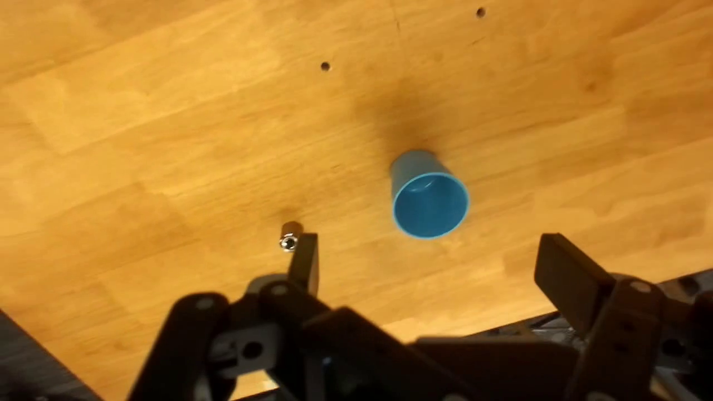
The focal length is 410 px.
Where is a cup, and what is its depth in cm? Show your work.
Location: (429, 194)
Edges: (428, 152), (432, 238)
Size in pixels = sqrt((432 - 428)**2 + (238 - 152)**2) = 86 px
Real size ~ 9.3 cm
Distance from the camera = focal length * real size / size in pixels = 410 * 9.3 / 86 = 44.3 cm
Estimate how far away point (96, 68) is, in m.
0.399
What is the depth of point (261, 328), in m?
0.110
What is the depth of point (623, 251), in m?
0.550
